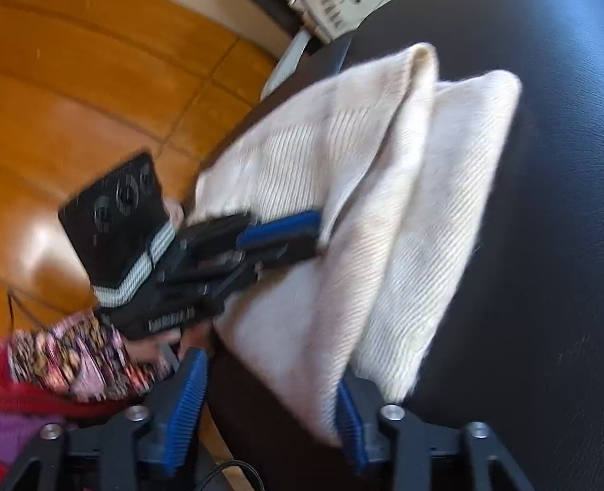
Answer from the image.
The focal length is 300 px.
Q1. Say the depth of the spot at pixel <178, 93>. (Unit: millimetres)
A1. 1138 millimetres.

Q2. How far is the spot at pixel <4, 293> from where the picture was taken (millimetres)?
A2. 701 millimetres.

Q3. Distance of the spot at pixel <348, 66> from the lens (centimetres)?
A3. 32.3 centimetres.

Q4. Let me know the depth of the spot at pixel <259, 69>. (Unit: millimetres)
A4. 1372 millimetres.

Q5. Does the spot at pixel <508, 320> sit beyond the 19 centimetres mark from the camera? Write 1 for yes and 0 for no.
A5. 0

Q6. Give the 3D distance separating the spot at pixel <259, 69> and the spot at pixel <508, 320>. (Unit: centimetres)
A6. 161.3 centimetres.

